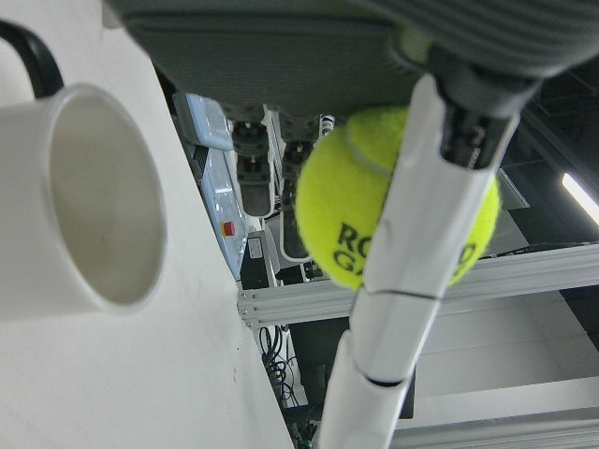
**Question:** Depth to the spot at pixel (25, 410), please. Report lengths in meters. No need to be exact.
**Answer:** I'd estimate 0.23 metres.

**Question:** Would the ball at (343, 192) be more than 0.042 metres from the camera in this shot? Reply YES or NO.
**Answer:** YES

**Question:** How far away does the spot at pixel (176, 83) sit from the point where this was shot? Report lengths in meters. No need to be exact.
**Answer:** It's roughly 0.09 metres from the lens.

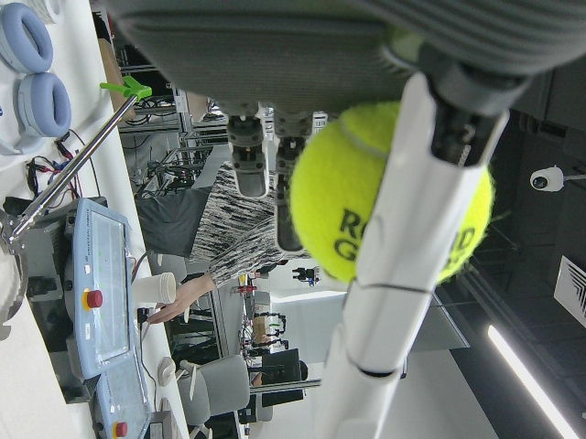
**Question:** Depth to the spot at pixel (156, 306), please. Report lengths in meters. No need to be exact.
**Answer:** I'd estimate 1.32 metres.

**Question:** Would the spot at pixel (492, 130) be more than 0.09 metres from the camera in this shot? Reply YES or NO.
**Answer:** NO

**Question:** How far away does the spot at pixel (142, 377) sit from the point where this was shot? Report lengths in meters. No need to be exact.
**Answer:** It's roughly 1.08 metres from the lens.

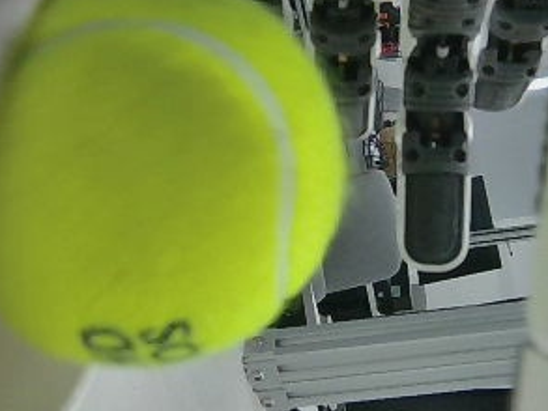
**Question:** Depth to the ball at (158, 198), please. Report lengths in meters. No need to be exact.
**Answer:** I'd estimate 0.13 metres.

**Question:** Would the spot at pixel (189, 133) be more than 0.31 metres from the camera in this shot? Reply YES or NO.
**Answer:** NO

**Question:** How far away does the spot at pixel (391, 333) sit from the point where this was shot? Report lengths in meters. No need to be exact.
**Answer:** It's roughly 0.66 metres from the lens.

